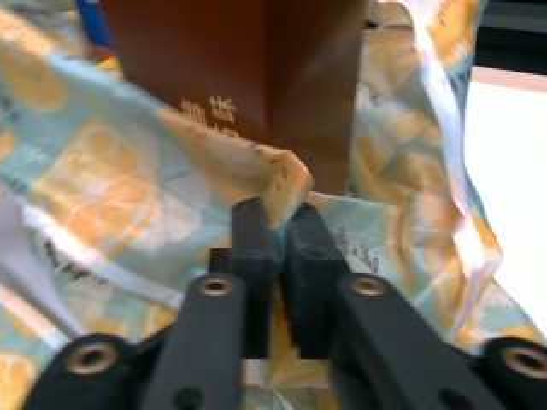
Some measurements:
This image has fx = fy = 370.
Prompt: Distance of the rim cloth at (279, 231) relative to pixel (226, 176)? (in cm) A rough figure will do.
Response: 3 centimeters

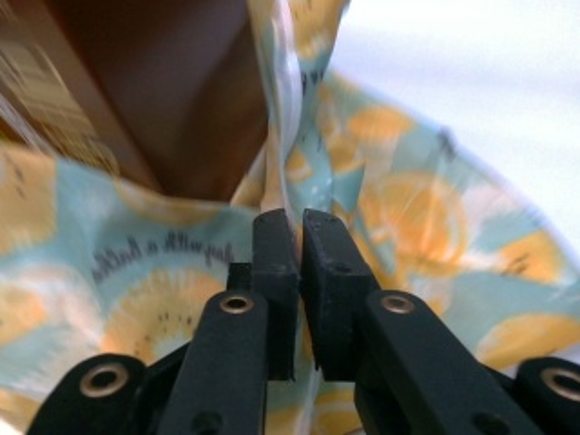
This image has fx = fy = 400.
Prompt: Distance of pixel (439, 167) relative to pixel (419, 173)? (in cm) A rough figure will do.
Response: 1 centimeter

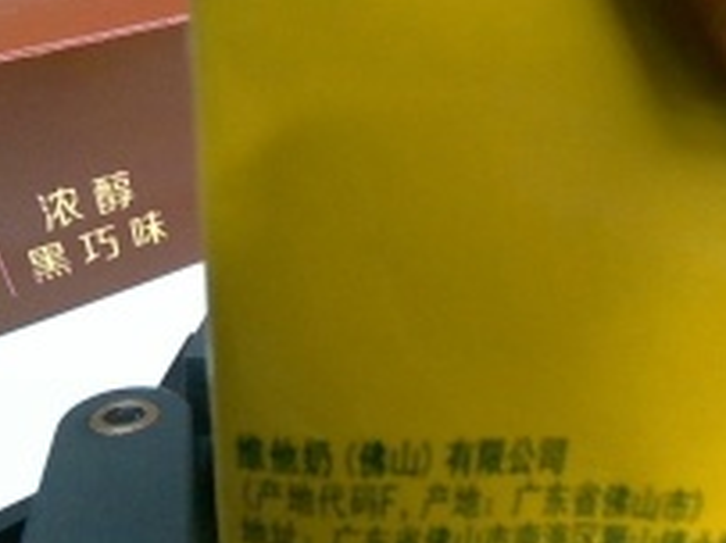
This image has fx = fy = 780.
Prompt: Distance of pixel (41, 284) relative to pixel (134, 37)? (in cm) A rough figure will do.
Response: 5 centimeters

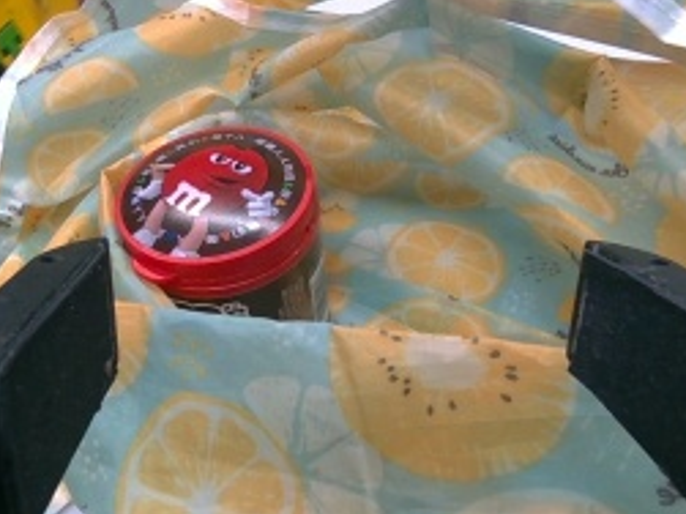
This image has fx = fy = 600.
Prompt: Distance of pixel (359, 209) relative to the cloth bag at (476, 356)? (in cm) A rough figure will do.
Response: 16 centimeters

